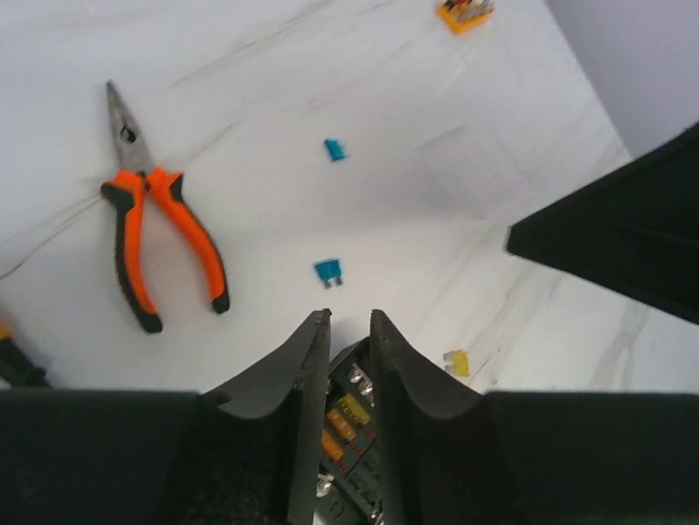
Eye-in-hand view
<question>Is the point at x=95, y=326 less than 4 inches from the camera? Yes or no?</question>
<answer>no</answer>
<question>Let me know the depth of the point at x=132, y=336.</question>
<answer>9.1 inches</answer>
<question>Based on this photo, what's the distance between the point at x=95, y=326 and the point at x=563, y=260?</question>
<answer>9.0 inches</answer>
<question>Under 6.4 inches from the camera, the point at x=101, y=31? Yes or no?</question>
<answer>no</answer>
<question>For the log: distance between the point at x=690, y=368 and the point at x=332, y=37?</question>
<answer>19.7 inches</answer>
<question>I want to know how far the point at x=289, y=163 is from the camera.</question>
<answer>12.6 inches</answer>
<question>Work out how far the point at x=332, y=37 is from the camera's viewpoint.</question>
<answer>15.6 inches</answer>
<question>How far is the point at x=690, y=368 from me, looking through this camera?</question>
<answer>17.8 inches</answer>
